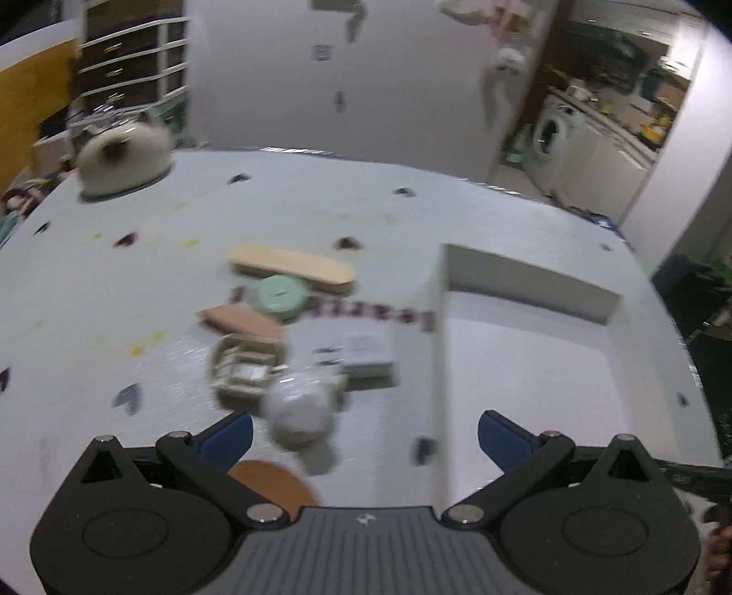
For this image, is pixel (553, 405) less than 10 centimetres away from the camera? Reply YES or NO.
NO
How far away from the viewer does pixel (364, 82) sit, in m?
0.881 metres
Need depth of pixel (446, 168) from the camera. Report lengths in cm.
111.4 centimetres
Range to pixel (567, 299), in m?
0.375 metres
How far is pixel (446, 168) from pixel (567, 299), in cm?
92.8 centimetres
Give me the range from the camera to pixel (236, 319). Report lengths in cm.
28.8 centimetres
